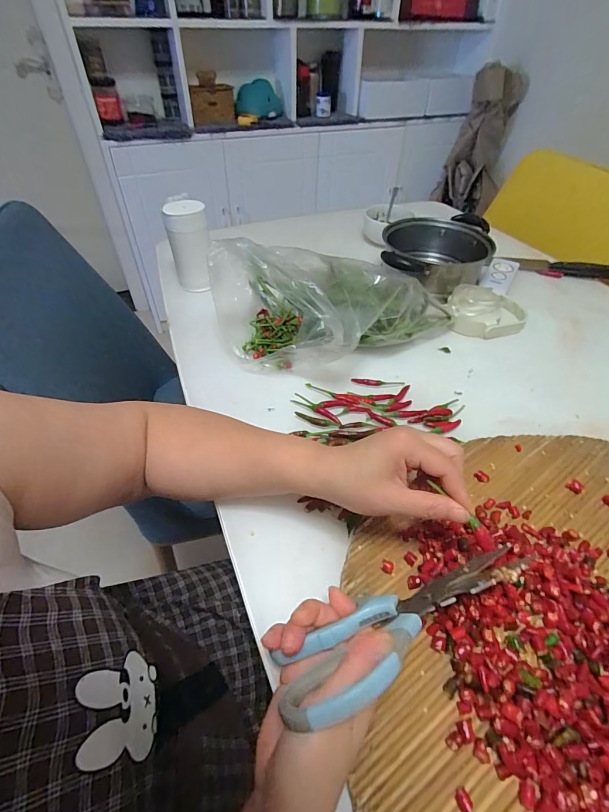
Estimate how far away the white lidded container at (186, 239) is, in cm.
65.4
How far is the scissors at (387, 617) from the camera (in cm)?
26.7
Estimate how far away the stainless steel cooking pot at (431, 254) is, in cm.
70.5
